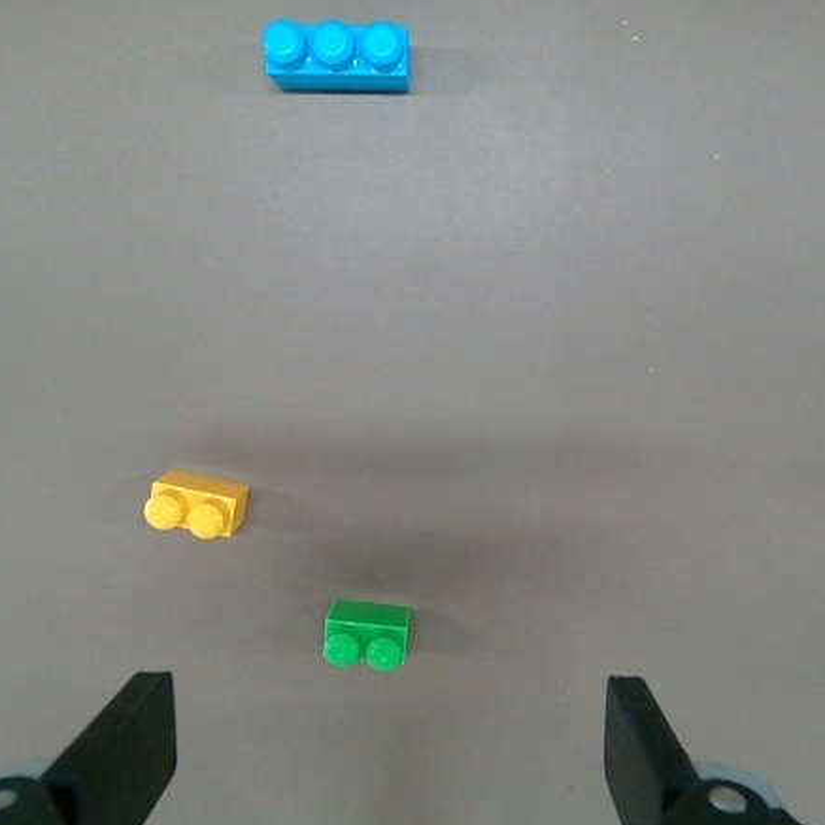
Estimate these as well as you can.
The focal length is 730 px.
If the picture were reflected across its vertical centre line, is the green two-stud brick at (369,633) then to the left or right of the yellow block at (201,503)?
Left

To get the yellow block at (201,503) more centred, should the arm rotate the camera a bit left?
Yes

